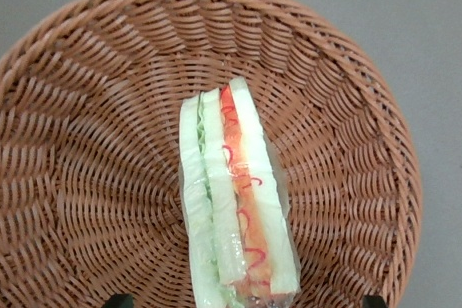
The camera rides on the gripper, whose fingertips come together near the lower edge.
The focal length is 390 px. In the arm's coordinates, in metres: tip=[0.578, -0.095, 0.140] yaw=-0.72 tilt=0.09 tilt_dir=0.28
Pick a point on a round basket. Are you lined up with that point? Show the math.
Round basket: pixel (71, 221)
Spot straight below the gripper: (251, 288)
Gap right in the image: about -0.135 m
Gap up in the image: about 0.010 m
Image right, in the arm's axes = (cos(yaw), sin(yaw)) = (cos(-0.72), sin(-0.72)) = (0.752, -0.659)
Image up, in the arm's axes = (-sin(yaw), cos(yaw)) = (0.659, 0.752)
Move = gap right * image right + gap up * image up = -0.135 * (0.752, -0.659) + 0.010 * (0.659, 0.752) = (-0.095, 0.096) m
New position = tip + move = (0.578, -0.095) + (-0.095, 0.096) = (0.483, 0.001) m
Length of the move = sqrt((-0.095)^2 + 0.096^2) = 0.135 m
Lined up (within 0.02 m)? 0.135 >= 0.02, so no
